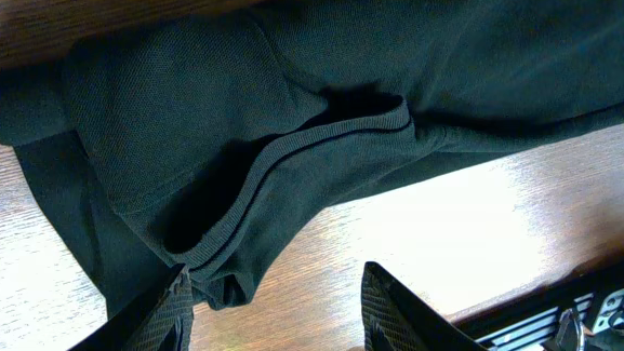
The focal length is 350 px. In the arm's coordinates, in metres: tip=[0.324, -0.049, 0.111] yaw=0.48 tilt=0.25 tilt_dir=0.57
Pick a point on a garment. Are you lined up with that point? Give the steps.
Garment: at (207, 125)
Going straight down, the gripper lands at: (232, 152)
Offset right in the image ≈ -0.012 m
Offset up in the image ≈ 0.016 m
Image right, in the arm's axes = (cos(yaw), sin(yaw)) = (cos(0.48), sin(0.48)) = (0.887, 0.462)
Image up, in the arm's axes = (-sin(yaw), cos(yaw)) = (-0.462, 0.887)
Move = offset right · image right + offset up · image up = -0.012 · (0.887, 0.462) + 0.016 · (-0.462, 0.887) = (-0.018, 0.009) m
New position = tip + move = (0.324, -0.049) + (-0.018, 0.009) = (0.306, -0.040) m
Distance to move = √((-0.018)² + 0.009²) = 0.02012 m
Lined up (within 0.02 m)? 0.02012 ≥ 0.02, so no
